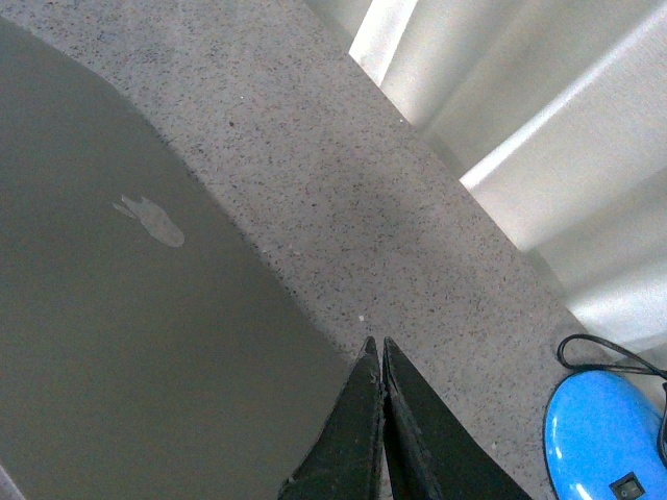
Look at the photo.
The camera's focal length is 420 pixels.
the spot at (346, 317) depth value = 297 millimetres
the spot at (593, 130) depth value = 285 millimetres
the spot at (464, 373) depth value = 311 millimetres
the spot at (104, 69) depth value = 313 millimetres
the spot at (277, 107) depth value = 354 millimetres
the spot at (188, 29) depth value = 357 millimetres
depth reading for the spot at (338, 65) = 402 millimetres
